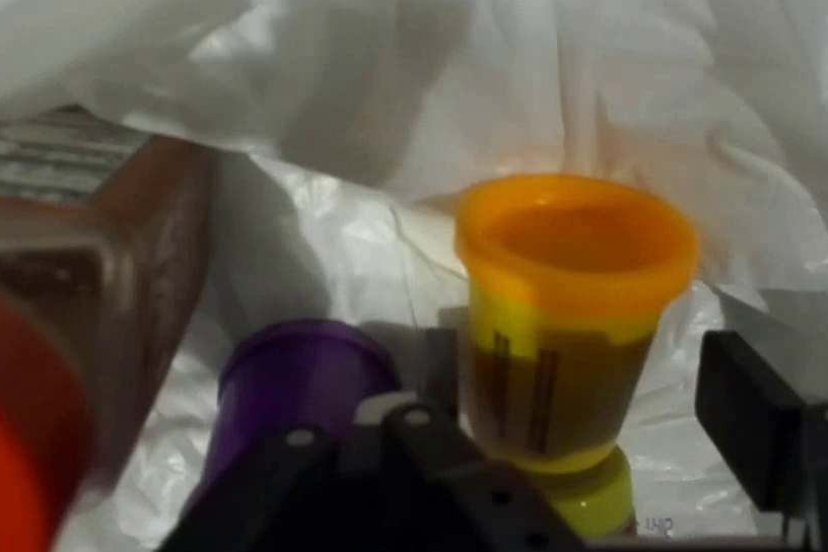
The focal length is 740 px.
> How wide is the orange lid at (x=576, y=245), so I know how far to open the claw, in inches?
1.8 inches
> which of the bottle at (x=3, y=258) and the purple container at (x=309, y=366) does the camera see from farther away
the purple container
